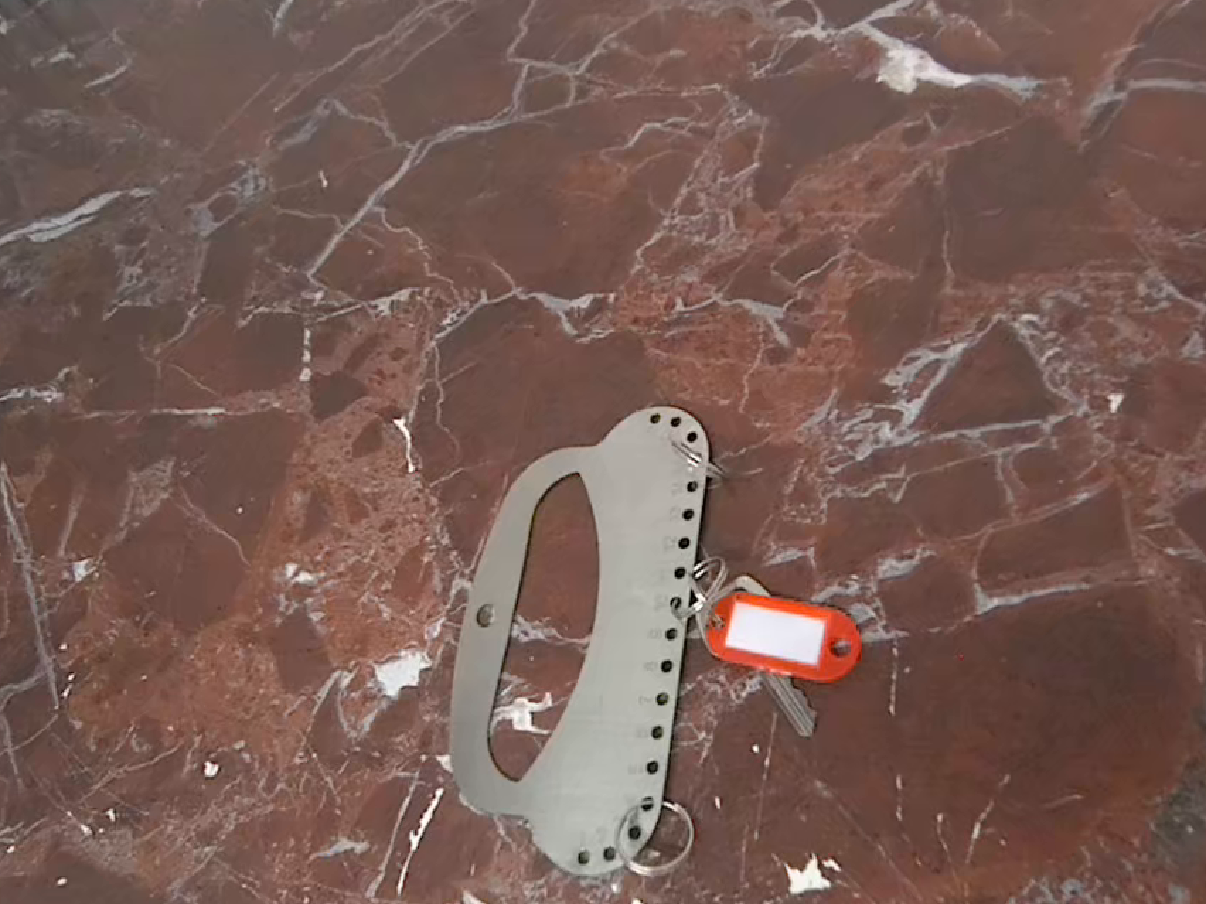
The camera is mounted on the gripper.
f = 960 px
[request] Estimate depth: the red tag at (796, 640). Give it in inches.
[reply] 11.7 in
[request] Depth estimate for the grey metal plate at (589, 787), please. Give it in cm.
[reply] 29.8 cm
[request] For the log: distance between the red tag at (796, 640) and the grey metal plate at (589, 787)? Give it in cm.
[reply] 7.7 cm
